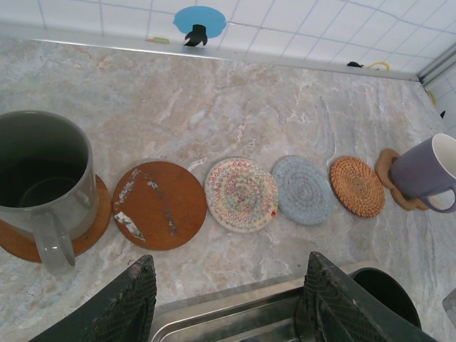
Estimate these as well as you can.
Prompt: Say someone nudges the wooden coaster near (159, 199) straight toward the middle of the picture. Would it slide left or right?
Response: right

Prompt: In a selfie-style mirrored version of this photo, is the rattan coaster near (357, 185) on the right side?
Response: no

